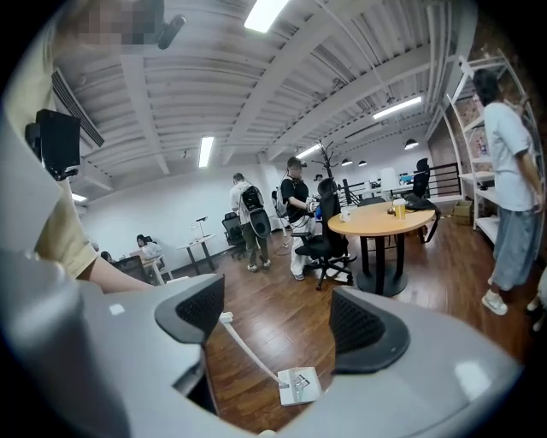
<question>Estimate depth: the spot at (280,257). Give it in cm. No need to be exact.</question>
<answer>247cm.</answer>
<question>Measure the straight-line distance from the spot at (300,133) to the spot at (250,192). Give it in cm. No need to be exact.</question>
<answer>222cm.</answer>
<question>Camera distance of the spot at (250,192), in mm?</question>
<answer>2058mm.</answer>
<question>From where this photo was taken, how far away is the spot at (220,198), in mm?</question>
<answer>3566mm.</answer>
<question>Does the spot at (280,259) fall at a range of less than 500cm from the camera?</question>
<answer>Yep.</answer>
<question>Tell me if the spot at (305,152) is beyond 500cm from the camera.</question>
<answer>Nope.</answer>
